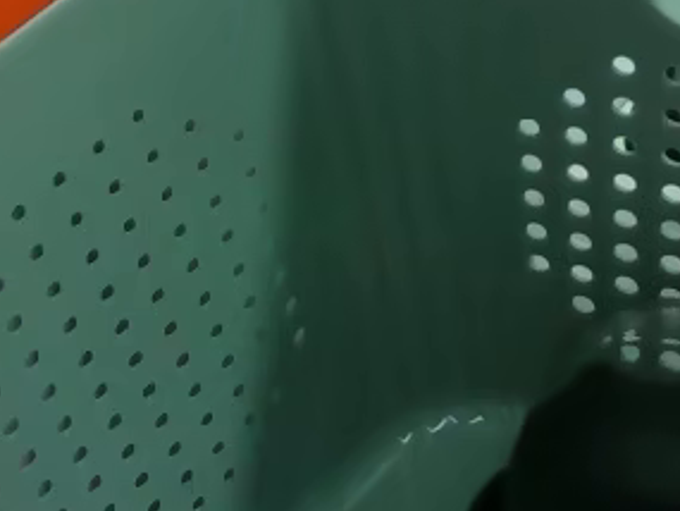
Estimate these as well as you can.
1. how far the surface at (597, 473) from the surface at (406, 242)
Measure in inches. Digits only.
3.0
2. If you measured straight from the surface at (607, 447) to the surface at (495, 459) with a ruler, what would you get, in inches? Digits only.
3.3
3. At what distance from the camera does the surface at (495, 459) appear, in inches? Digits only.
14.4
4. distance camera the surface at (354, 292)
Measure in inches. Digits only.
13.3
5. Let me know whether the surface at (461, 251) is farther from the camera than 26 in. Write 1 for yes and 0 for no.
0
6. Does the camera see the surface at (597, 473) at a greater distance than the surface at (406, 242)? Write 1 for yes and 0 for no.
0
